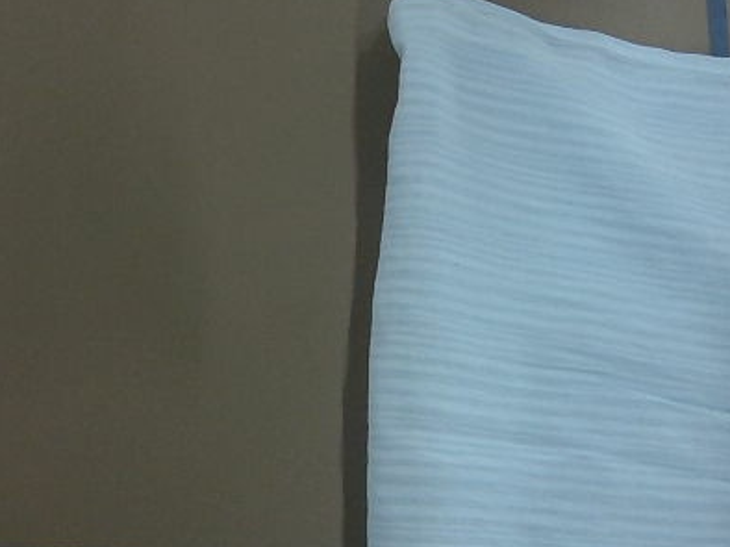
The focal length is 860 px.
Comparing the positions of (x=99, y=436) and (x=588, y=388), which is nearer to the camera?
(x=99, y=436)

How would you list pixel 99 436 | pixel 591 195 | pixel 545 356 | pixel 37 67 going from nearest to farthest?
pixel 99 436 < pixel 37 67 < pixel 545 356 < pixel 591 195

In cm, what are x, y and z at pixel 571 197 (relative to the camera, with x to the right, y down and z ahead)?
(8.0, -3.0, 33.6)

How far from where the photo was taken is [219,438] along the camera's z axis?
282 millimetres

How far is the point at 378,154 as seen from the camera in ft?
1.05

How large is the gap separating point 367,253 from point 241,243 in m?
0.04

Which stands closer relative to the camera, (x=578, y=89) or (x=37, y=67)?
(x=37, y=67)

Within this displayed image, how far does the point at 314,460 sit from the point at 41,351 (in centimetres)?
9.5

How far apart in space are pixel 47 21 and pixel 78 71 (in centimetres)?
2.2

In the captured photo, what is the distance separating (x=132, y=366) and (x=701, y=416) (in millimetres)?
208

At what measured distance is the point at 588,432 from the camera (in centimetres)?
31.5

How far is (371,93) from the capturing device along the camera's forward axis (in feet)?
1.07

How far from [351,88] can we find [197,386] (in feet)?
0.41

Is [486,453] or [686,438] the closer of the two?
[486,453]

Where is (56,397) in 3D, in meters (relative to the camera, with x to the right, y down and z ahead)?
(-0.098, 0.039, 0.273)

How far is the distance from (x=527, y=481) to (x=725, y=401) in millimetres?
88

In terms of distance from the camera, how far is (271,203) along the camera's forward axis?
306 mm

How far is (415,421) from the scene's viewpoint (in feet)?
0.97

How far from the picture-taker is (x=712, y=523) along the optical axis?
0.32 meters

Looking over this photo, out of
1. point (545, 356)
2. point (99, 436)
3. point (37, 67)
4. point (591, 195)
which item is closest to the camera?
point (99, 436)

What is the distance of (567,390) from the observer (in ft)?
1.04

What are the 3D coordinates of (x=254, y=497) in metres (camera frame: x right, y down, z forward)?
(-0.036, 0.072, 0.281)

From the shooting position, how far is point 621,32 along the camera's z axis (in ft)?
1.18
